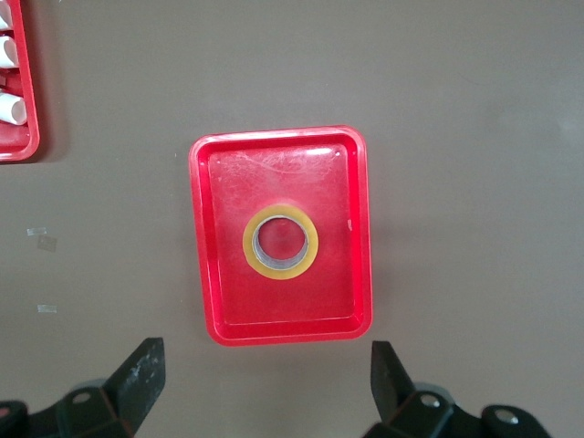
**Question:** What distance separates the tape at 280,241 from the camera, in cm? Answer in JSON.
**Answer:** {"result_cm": 57.8}

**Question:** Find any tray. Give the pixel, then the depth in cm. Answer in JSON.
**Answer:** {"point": [211, 302], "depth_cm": 56.4}

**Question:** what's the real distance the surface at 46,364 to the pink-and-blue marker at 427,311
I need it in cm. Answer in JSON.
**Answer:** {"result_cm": null}

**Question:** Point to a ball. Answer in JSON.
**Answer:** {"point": null}

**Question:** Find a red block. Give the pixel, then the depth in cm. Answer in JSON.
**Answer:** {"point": null, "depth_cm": null}

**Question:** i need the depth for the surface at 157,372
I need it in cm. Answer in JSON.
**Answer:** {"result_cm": 14.4}

